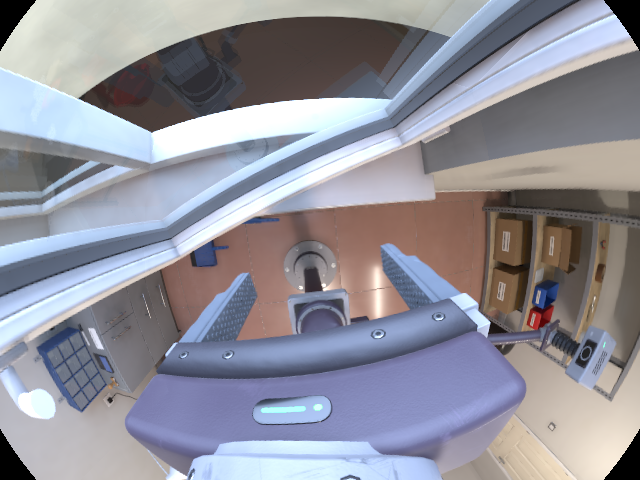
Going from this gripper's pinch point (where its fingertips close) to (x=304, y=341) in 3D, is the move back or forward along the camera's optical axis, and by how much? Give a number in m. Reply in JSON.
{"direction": "back", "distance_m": 0.116}

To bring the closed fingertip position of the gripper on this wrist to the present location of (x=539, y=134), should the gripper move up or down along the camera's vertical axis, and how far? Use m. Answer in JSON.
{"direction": "up", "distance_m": 0.154}

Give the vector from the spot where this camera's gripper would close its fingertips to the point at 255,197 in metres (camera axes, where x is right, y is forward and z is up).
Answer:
(-0.100, 0.160, 0.095)

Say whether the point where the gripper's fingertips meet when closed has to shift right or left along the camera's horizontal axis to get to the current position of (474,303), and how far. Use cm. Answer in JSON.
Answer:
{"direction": "right", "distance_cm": 6.6}

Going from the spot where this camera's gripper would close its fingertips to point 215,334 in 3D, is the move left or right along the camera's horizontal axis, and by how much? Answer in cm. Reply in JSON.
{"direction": "left", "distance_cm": 5.5}

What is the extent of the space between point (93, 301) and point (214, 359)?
9.80 inches

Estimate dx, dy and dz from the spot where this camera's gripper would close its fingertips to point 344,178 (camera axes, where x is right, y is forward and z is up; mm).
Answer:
(54, 266, 154)

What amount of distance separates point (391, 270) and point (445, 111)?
8.45 inches

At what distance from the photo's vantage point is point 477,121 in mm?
258

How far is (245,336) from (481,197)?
2.279m

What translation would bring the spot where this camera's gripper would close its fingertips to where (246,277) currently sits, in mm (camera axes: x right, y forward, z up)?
(-57, -10, -3)

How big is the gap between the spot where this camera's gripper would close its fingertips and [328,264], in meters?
1.314

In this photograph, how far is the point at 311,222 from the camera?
4.878ft

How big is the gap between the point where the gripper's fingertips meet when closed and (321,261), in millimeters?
1238

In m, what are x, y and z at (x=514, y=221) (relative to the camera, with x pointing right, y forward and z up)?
(1.528, 1.289, 0.145)

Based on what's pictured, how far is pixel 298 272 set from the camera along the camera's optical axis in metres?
1.414

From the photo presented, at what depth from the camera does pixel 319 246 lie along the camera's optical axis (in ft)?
4.783

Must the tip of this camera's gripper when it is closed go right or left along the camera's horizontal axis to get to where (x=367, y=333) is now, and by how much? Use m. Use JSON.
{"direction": "right", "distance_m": 0.018}

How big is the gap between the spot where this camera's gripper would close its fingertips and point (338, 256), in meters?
1.362

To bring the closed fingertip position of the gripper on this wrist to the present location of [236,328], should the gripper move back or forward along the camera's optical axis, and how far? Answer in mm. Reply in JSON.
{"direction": "back", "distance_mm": 51}
